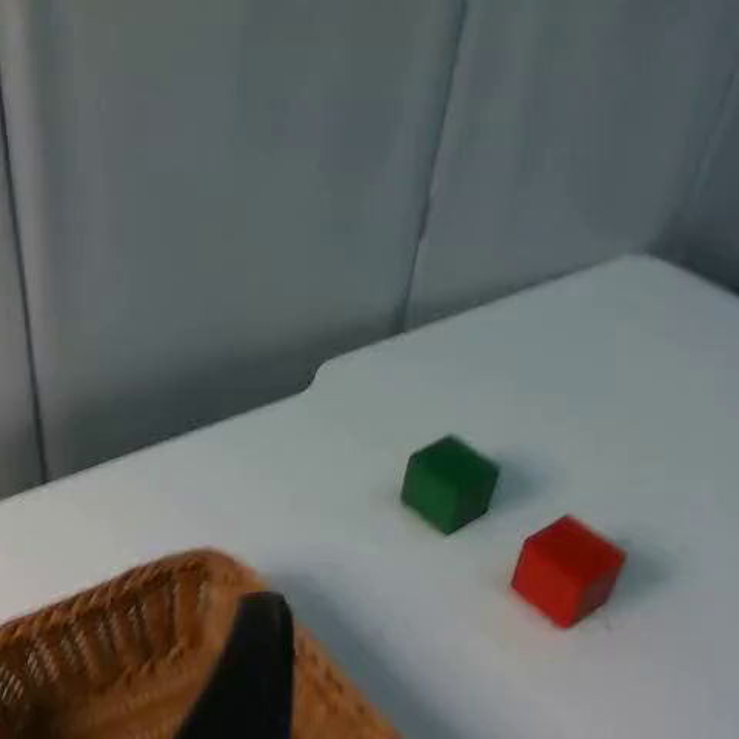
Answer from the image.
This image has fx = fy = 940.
Depth of the small red cube near [567, 568] from the viewer? I need it in centimetres.
64.6
Please report the distance between the lens and the small green cube near [448, 484]. I need it in centimetres.
71.5
Measure the width of the small red cube near [567, 568] from the image. I need it in centimetres.
6.9
